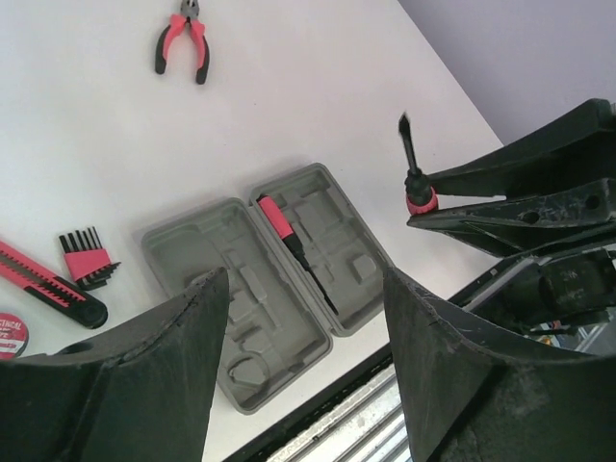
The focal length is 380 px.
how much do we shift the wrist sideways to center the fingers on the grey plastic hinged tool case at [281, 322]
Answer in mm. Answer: 29 millimetres to the left, more or less.
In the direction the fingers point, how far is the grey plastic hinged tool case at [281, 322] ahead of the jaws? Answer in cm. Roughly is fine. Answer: It's 10 centimetres.
